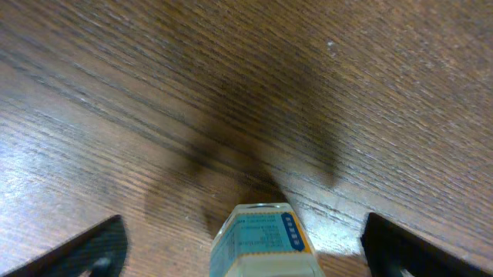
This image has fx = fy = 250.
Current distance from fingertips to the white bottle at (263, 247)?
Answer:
0.014 m
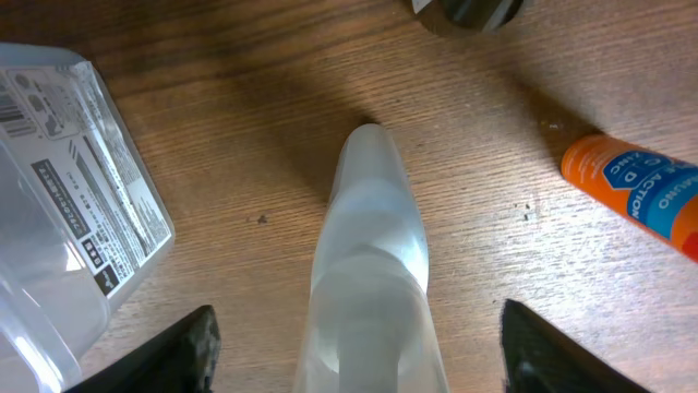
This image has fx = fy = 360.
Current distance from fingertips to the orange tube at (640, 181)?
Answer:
0.115 m
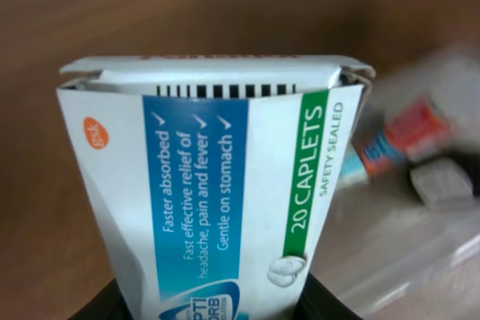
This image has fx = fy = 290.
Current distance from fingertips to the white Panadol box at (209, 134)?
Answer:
0.061 m
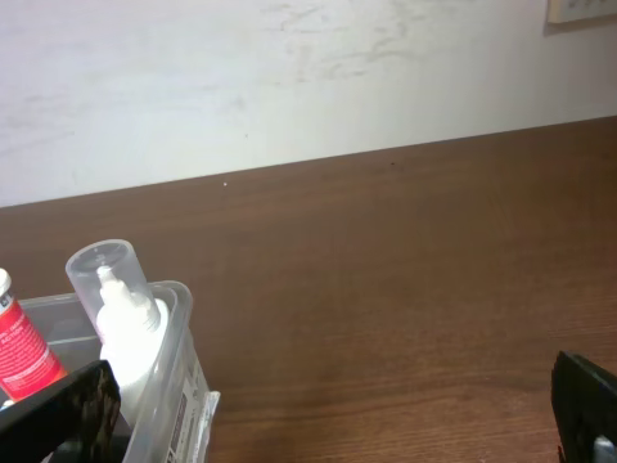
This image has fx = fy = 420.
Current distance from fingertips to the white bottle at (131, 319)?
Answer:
0.140 m
